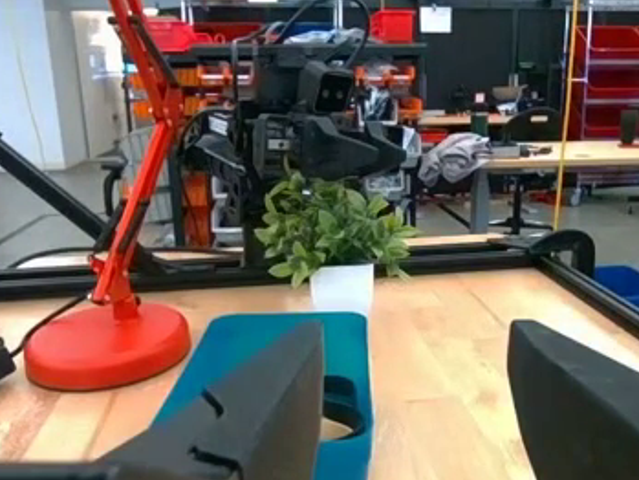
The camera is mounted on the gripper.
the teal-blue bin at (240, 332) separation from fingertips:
40 centimetres.
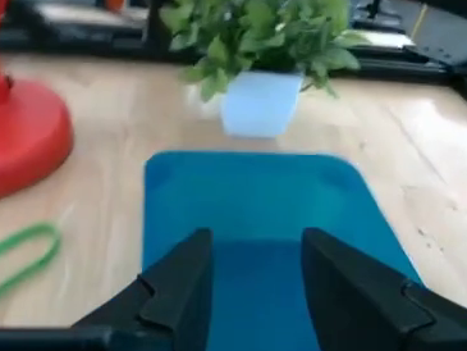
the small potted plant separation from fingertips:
23 centimetres.
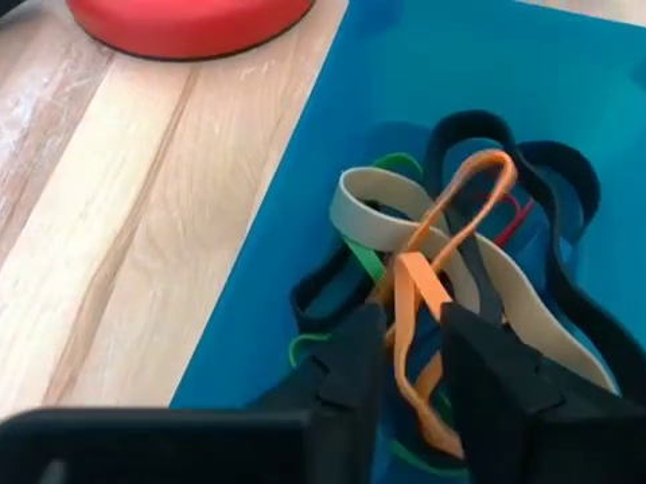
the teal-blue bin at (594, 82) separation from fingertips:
14 centimetres.
